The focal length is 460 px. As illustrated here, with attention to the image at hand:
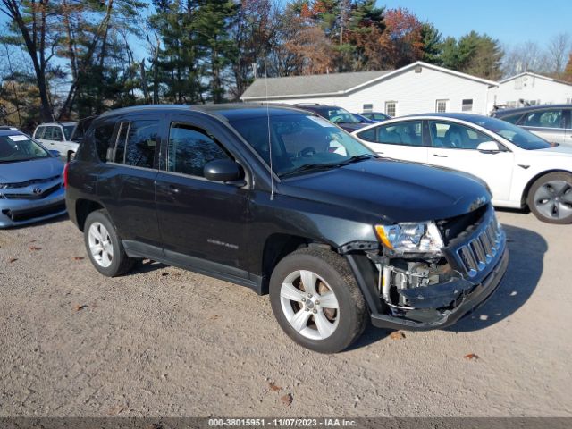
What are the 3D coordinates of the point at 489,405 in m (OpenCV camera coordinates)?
(1.29, 1.21, 2.91)

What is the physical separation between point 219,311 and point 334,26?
5702cm

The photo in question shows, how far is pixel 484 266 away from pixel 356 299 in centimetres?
104

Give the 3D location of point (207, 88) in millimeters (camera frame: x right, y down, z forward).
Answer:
(-7227, -11687, 42438)

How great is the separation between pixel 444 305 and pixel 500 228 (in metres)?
1.36

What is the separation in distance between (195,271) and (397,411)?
2288 mm

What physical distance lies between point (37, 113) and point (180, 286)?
33.4 meters

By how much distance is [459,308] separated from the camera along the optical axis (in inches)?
123

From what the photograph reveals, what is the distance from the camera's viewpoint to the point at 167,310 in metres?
4.46

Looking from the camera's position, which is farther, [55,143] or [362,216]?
[55,143]

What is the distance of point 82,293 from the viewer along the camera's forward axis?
495 cm

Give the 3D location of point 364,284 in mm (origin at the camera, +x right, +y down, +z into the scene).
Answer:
(551, 495, 3238)

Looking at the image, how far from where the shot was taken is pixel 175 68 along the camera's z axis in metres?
40.3

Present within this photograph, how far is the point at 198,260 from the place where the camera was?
14.1 feet

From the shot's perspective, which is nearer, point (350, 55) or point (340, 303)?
point (340, 303)

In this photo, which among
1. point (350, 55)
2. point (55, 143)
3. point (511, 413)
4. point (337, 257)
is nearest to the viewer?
point (511, 413)

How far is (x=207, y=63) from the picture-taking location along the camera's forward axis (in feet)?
145

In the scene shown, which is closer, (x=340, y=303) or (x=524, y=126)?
(x=340, y=303)

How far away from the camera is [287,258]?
11.7 feet

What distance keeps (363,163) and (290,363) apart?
194 cm

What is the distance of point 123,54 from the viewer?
121 ft

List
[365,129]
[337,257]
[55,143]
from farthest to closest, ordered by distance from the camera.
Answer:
[55,143]
[365,129]
[337,257]

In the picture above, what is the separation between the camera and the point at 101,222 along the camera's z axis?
523 cm
